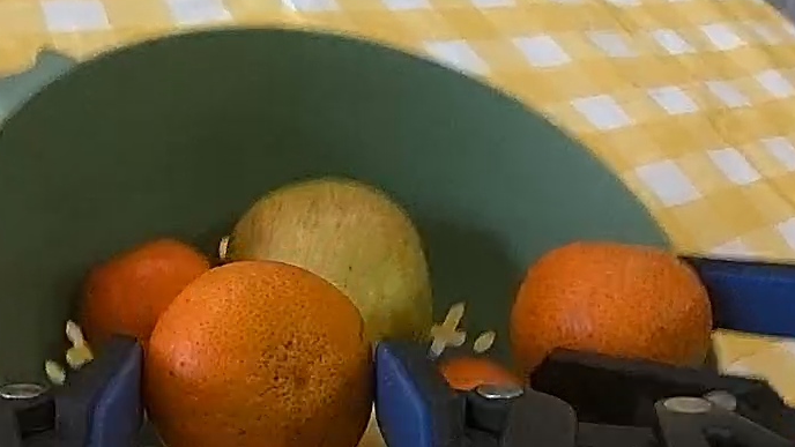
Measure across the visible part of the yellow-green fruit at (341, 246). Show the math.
Physical size ~ 5.8 cm
Edge pixels: (260, 198), (432, 300)
Apparent size = sqrt((432 - 260)**2 + (300 - 198)**2) = 200 px
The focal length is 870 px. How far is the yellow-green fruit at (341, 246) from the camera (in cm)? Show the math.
Distance = focal length * physical size / apparent size = 870 * 5.8 / 200 = 25.2 cm
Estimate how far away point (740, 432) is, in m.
0.086
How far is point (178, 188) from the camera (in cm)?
27.3
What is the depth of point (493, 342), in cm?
28.4
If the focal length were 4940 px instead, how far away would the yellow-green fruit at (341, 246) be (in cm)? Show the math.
Distance = focal length * physical size / apparent size = 4940 * 5.8 / 200 = 143.3 cm
